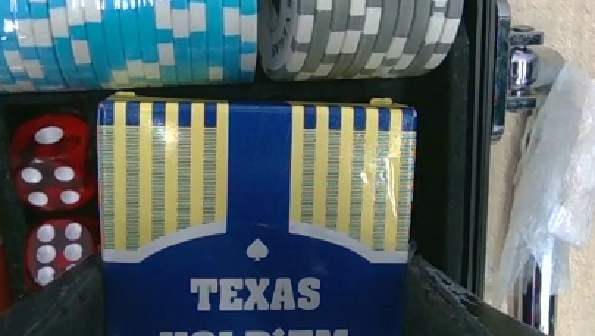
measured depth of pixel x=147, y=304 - 12.9 cm
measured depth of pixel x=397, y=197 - 13.3 cm
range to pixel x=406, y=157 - 13.2 cm
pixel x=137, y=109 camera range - 12.3 cm
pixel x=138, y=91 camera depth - 14.7 cm
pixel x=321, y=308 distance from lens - 13.4 cm
